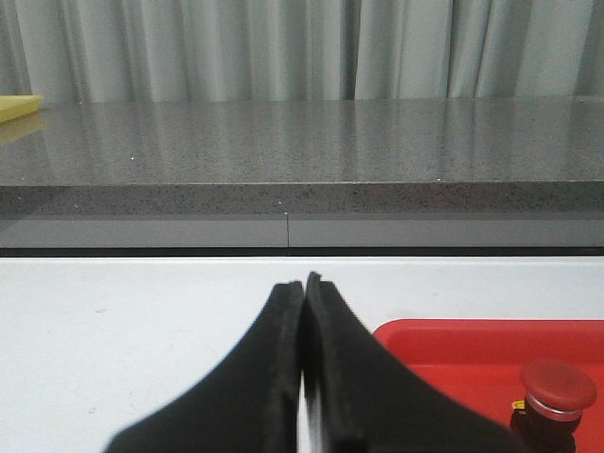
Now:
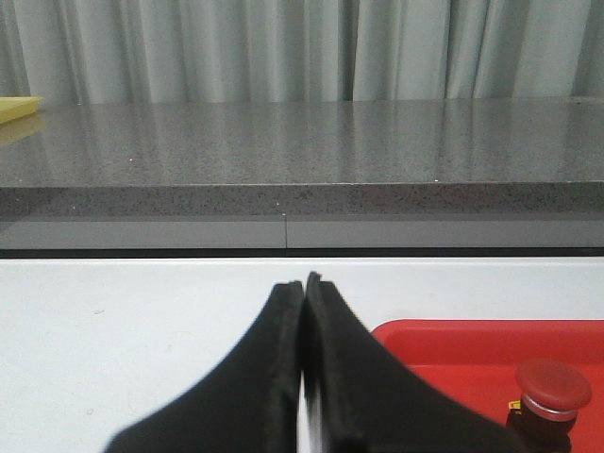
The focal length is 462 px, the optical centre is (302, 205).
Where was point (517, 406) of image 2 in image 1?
[521, 406]
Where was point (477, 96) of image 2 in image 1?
[479, 95]
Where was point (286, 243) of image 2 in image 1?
[288, 243]
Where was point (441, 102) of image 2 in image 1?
[443, 101]
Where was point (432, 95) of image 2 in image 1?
[434, 94]
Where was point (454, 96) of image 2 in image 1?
[456, 95]
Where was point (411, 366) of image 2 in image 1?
[412, 366]
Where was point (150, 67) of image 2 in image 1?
[152, 66]
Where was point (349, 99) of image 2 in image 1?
[351, 98]
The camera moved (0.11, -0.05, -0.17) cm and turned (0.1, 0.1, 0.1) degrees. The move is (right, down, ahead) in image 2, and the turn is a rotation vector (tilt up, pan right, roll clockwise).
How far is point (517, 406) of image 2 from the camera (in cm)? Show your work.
Same point in image 1: (521, 406)
Lens distortion: small
With the camera's turn undone = (521, 406) rotated by (-0.1, -0.1, -0.1) degrees = (521, 406)
Parallax in x = 521 - 517 = 4 px, too small to triangulate
Depth by eye ≈ 29.2 cm
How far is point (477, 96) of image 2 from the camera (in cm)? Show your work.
Same point in image 1: (479, 95)
Lens distortion: small
With the camera's turn undone = (479, 95) rotated by (-0.1, -0.1, -0.1) degrees = (478, 96)
Parallax in x = 478 - 477 = 1 px, too small to triangulate
Depth by eye ≈ 108.5 cm
